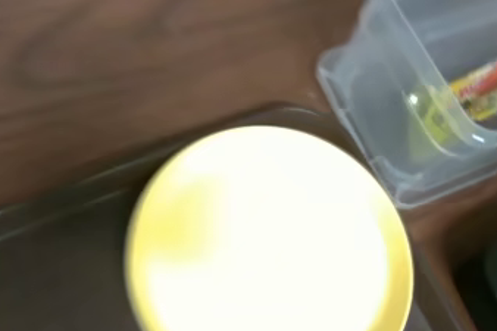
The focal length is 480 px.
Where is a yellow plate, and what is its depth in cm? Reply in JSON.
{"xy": [269, 262], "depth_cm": 32.3}
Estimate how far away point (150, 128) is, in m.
0.345
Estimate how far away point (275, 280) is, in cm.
32.1
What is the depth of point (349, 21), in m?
0.400
